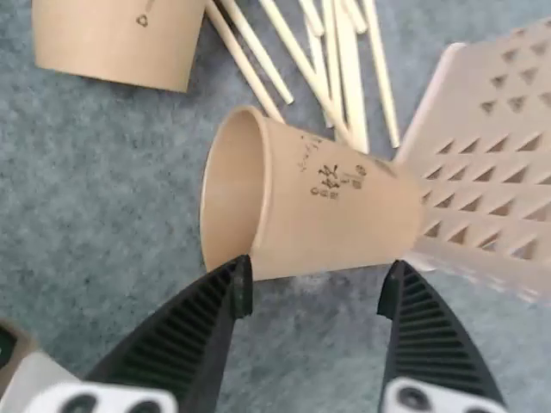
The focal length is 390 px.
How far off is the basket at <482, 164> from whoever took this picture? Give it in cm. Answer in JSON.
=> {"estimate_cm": 19.2}
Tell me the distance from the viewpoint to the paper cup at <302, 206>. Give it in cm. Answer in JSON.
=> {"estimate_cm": 14.1}
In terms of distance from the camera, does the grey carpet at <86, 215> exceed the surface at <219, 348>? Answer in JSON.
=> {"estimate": true}
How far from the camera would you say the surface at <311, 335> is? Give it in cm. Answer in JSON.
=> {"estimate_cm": 22.1}
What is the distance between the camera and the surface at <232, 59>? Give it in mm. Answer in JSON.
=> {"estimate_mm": 193}
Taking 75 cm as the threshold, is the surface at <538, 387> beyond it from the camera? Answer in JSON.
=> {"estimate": false}
